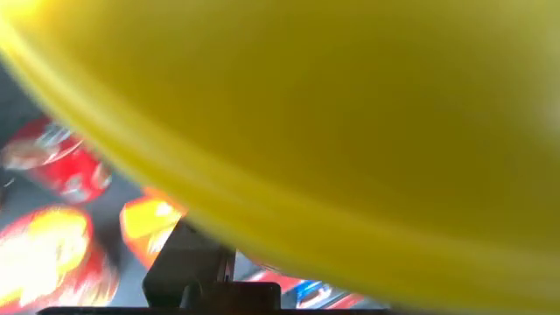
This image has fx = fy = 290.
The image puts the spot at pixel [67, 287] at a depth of 25.6cm.
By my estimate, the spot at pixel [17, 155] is 33.4cm from the camera.
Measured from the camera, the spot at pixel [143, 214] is 28.8cm away.
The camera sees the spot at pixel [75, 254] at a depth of 25.9cm.
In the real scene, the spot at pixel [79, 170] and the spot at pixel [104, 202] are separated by 6.6cm, point to point.
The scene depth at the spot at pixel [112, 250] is 36.8cm.
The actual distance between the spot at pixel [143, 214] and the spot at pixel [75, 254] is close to 6.4cm.
